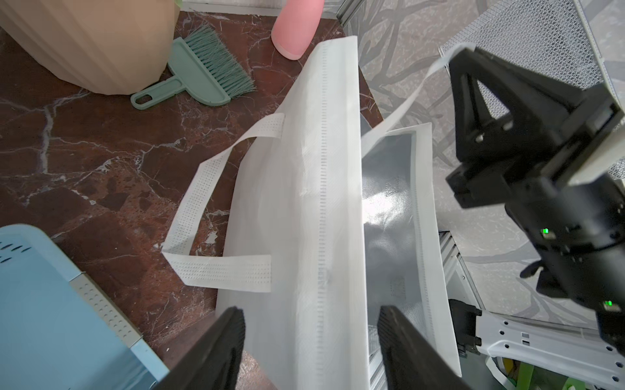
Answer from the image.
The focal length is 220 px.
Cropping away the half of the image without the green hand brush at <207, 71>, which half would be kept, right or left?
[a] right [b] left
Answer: [b] left
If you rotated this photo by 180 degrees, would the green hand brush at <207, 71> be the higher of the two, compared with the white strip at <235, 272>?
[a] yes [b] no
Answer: [b] no
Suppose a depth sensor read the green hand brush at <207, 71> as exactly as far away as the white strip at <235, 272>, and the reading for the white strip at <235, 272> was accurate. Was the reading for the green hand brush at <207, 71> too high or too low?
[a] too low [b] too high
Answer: [a] too low
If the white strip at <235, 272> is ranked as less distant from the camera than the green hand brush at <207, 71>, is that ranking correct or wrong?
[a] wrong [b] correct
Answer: [b] correct
